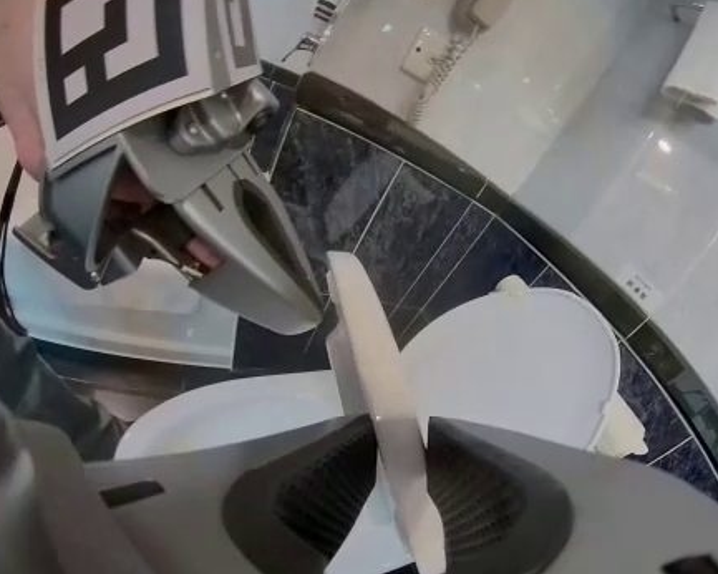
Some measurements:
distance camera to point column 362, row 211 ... 55.4 cm
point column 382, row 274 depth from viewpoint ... 70.4 cm
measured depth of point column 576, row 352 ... 26.5 cm
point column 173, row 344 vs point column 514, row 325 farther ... Point column 173, row 344
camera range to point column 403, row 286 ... 75.7 cm
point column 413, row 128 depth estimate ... 44.2 cm
